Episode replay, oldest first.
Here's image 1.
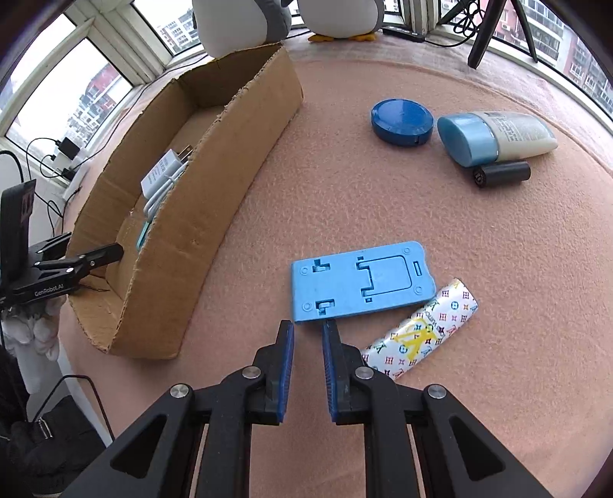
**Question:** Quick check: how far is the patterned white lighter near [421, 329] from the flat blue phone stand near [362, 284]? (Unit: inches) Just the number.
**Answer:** 1.5

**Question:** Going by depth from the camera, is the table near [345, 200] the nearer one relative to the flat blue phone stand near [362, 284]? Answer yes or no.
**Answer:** No

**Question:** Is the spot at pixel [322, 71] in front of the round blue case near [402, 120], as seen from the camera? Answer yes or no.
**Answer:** No

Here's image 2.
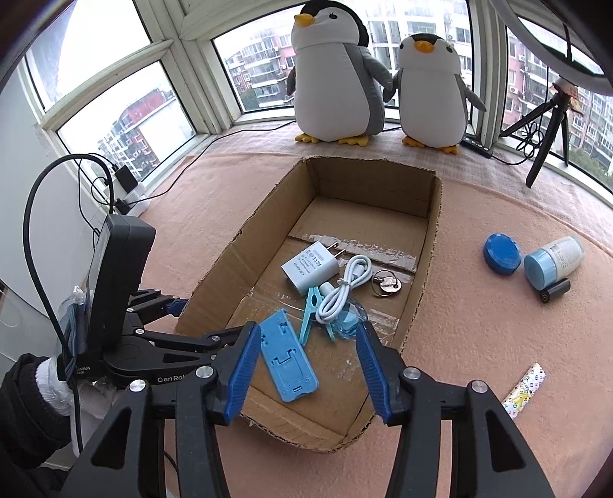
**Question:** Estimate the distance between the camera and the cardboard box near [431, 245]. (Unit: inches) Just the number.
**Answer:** 6.4

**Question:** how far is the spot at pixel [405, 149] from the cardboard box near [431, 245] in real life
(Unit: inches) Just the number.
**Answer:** 10.7

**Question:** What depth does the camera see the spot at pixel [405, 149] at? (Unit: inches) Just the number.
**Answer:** 13.7

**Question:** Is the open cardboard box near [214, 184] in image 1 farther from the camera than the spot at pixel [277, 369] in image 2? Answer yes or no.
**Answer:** No

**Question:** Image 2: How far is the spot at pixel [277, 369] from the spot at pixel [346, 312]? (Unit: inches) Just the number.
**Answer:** 3.0

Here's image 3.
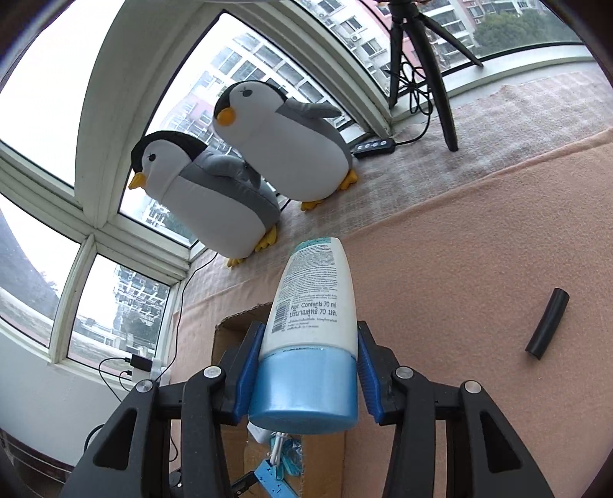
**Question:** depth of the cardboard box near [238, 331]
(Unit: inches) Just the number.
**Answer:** 12.0

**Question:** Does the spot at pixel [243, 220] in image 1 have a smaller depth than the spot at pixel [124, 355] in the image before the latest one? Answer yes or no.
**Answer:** No

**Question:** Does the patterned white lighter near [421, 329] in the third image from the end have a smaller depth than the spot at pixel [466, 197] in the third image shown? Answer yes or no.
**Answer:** Yes

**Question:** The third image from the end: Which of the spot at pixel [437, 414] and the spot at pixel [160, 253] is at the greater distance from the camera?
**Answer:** spot at pixel [160, 253]

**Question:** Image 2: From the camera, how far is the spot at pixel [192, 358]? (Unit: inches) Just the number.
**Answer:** 5.5

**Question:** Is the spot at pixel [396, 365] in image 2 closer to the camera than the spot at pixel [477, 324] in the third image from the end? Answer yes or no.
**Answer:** Yes

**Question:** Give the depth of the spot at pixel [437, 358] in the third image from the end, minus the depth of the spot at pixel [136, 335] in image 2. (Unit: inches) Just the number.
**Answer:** -1.0

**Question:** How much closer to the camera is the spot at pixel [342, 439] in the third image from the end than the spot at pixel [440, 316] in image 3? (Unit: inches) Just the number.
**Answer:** 2.5

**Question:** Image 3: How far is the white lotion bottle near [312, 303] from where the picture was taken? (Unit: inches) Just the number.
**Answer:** 3.9

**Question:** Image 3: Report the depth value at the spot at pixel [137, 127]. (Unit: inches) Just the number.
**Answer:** 11.4

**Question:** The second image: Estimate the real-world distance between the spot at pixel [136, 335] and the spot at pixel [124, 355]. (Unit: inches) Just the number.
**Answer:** 1.1

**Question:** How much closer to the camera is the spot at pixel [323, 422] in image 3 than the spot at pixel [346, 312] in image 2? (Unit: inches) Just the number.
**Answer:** 4.9

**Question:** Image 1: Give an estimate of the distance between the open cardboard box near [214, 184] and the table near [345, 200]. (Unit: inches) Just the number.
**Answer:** 3.2

